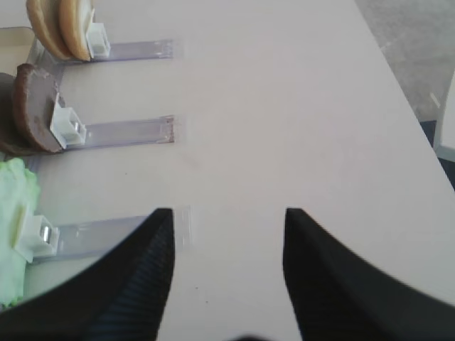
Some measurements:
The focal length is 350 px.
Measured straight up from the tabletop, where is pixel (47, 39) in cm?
6.0
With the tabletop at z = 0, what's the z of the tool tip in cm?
20.3
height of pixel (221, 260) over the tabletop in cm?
0.0
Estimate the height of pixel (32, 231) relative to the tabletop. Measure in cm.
4.2
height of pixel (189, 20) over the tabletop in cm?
0.0
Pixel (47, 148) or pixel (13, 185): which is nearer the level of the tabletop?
pixel (47, 148)
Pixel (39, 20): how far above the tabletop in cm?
8.2
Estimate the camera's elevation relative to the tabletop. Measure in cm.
32.0
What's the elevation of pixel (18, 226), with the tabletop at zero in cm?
5.1
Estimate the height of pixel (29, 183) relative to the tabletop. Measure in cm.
4.8
